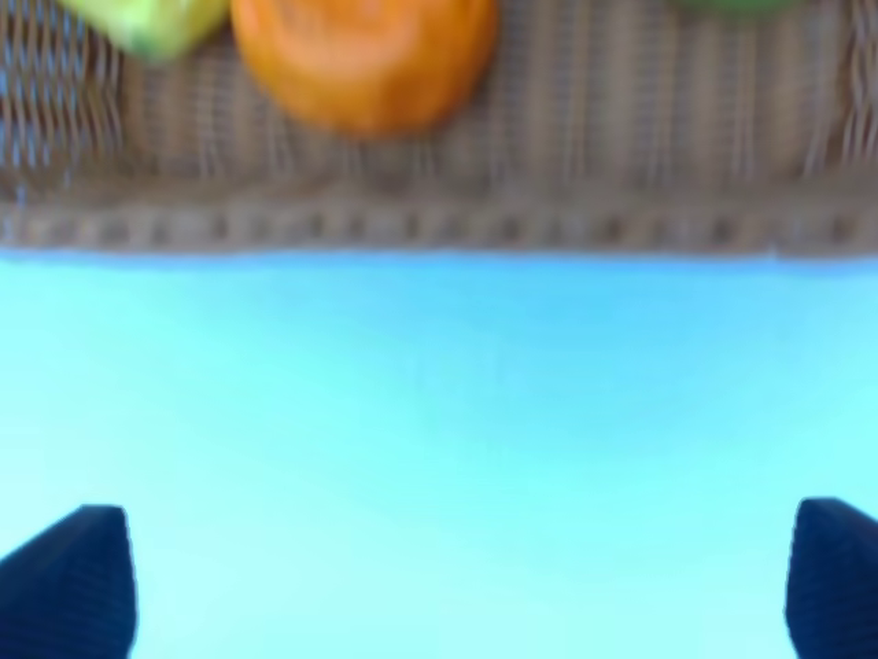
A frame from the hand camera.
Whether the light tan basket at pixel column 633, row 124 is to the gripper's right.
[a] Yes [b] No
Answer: a
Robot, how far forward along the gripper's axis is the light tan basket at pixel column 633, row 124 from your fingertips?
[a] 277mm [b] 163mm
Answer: b
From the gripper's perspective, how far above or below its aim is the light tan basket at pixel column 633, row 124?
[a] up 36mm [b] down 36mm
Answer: a
